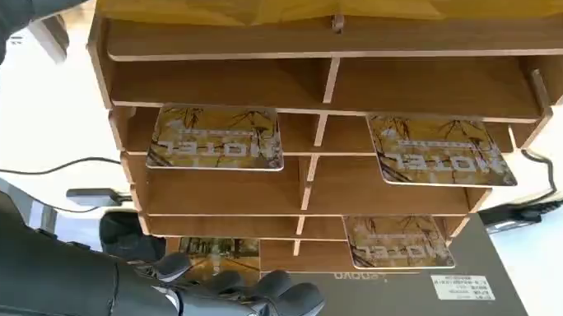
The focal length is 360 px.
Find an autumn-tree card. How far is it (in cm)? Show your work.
Position in the image: (394, 242)
Edge pixels: (348, 242), (444, 242)
Size in pixels = 444 - 348 = 96 px
Real size: about 5.5 cm
Distance from the camera = focal length * real size / size in pixels = 360 * 5.5 / 96 = 20.6 cm
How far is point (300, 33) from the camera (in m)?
0.15
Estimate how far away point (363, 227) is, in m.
0.21
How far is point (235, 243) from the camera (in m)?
0.24
